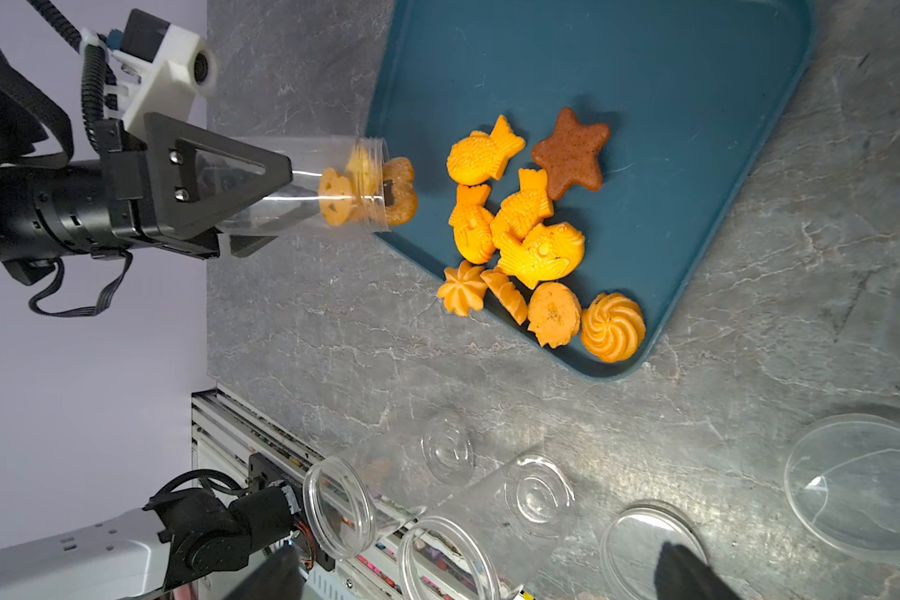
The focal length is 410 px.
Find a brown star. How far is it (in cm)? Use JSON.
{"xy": [571, 150], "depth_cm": 26.1}
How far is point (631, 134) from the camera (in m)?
0.26
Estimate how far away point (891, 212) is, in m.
0.19
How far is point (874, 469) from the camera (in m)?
0.20
